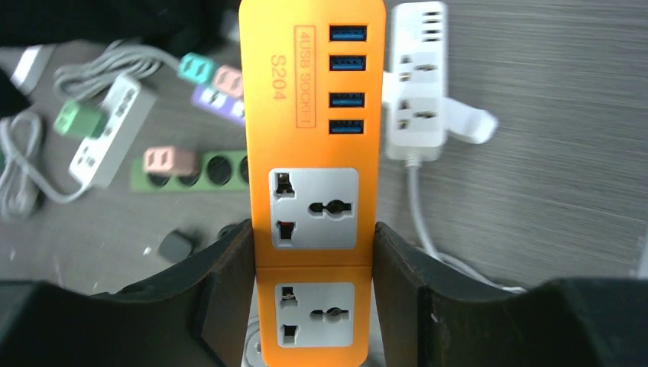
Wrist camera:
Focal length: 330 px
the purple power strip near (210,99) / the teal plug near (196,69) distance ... 50 millimetres
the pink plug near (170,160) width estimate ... 32 millimetres
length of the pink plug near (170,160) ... 54 millimetres
